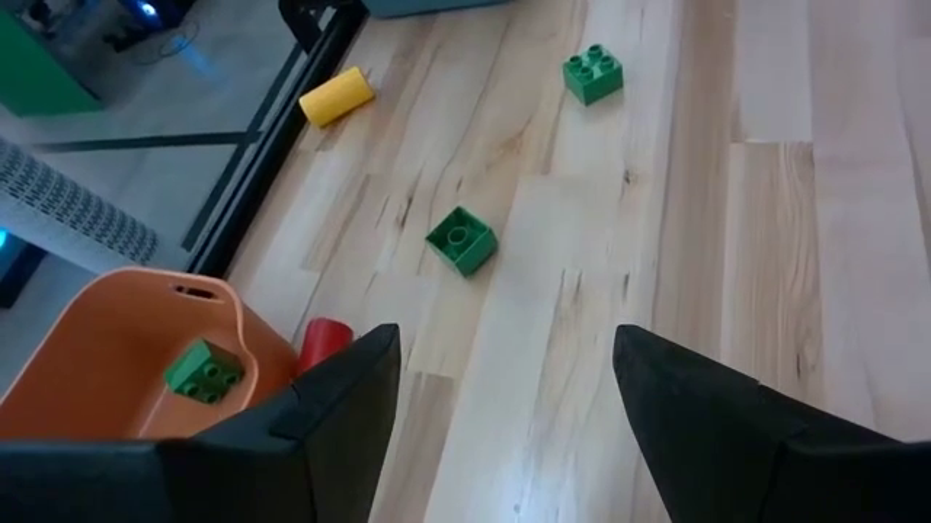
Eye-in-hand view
(1) If the image were mistakenly rotated 180 degrees, which side of centre would the green block near (201,375) land on, left or right?
Solution: right
(2) From the camera's view, which side of the gripper, left or right, is the same side the green block near (201,375) is on?
Solution: left
